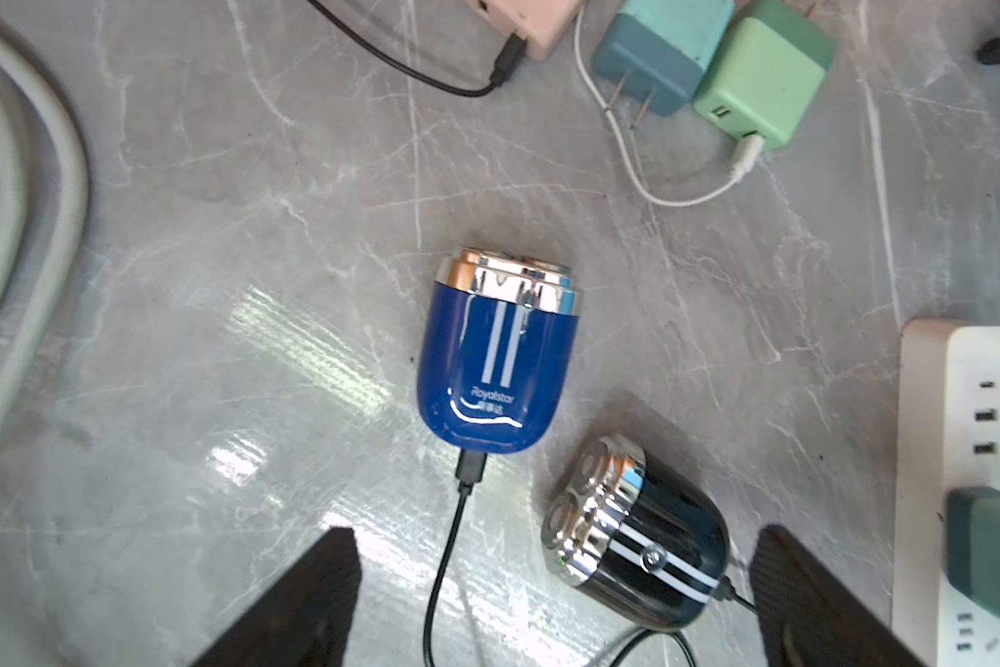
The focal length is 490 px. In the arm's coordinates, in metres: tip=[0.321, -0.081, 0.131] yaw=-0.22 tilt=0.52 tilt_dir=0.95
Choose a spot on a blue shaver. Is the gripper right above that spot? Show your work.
Blue shaver: pixel (499, 337)
Where the gripper would land: (509, 422)
Gap right in the image ~ -0.003 m
Gap up in the image ~ 0.029 m
Image right, in the arm's axes = (cos(yaw), sin(yaw)) = (cos(-0.22), sin(-0.22)) = (0.976, -0.218)
Image up, in the arm's axes = (-sin(yaw), cos(yaw)) = (0.218, 0.976)
Move = gap right * image right + gap up * image up = -0.003 * (0.976, -0.218) + 0.029 * (0.218, 0.976) = (0.003, 0.029) m
Target = tip + move = (0.321, -0.081) + (0.003, 0.029) = (0.324, -0.052) m
Distance to move = sqrt(0.003**2 + 0.029**2) = 0.029 m
Lined up (within 0.02 m)? 0.029 >= 0.02, so no
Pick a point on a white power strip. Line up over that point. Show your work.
White power strip: pixel (959, 365)
Where the gripper would land: (509, 422)
Gap right in the image ~ 0.200 m
Gap up in the image ~ 0.013 m
Image right, in the arm's axes = (cos(yaw), sin(yaw)) = (cos(-0.22), sin(-0.22)) = (0.976, -0.218)
Image up, in the arm's axes = (-sin(yaw), cos(yaw)) = (0.218, 0.976)
Move = gap right * image right + gap up * image up = 0.200 * (0.976, -0.218) + 0.013 * (0.218, 0.976) = (0.198, -0.031) m
Target = tip + move = (0.321, -0.081) + (0.198, -0.031) = (0.519, -0.112) m
Distance to move = sqrt(0.198**2 + (-0.031)**2) = 0.200 m
Lined up to begin with (within 0.02 m)? 0.200 >= 0.02, so no
